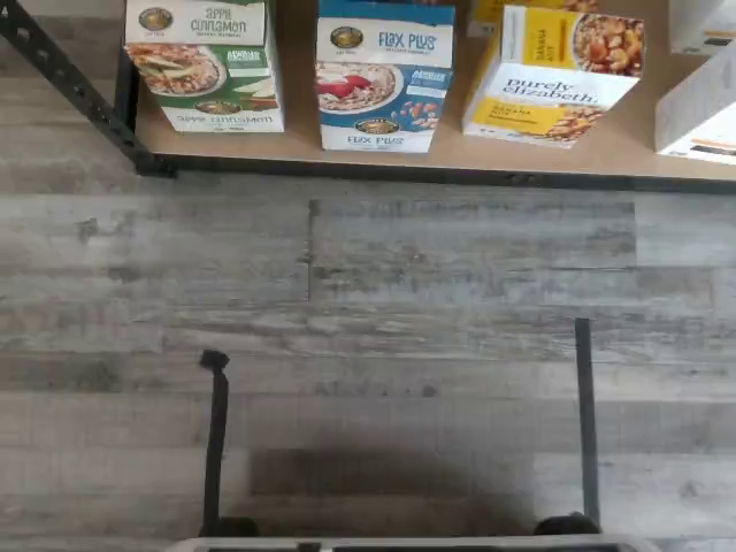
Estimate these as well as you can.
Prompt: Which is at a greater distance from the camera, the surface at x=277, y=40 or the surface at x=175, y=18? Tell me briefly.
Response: the surface at x=277, y=40

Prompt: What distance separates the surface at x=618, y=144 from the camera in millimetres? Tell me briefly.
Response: Roughly 836 mm.

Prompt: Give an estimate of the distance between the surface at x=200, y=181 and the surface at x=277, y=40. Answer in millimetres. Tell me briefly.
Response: Looks like 199 mm.

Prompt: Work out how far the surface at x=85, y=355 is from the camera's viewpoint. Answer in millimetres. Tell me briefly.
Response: It's 860 mm away.

